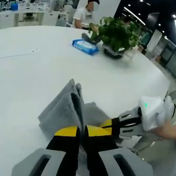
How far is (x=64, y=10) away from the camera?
7.693 ft

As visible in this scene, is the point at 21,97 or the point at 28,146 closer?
the point at 28,146

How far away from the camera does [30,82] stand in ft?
0.963

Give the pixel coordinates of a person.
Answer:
[85,14]

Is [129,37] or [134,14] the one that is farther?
[134,14]

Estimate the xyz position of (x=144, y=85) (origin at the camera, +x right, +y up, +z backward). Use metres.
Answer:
(0.401, 0.014, -0.602)

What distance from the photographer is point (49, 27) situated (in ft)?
2.559

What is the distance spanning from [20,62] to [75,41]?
400 mm

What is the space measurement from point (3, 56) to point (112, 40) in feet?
2.116

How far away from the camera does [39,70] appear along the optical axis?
1.151 feet

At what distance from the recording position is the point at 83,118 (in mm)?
128

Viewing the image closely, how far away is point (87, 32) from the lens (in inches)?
40.30

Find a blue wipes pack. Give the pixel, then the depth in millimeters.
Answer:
(85, 46), 585 millimeters

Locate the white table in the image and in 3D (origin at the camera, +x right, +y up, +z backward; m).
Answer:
(13, 84), at (-0.258, 0.011, -0.260)

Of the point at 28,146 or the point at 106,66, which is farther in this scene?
the point at 106,66

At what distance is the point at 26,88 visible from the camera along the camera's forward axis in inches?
10.85

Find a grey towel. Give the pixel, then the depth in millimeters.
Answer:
(60, 109), 132 millimeters

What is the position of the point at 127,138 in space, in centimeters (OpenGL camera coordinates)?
(10.0, -12.3, -19.9)

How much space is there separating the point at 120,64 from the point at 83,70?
13.82 inches

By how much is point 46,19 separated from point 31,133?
9.110ft

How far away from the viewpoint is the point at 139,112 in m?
0.177

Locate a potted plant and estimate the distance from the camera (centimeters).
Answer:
[117, 33], 54.3 centimeters
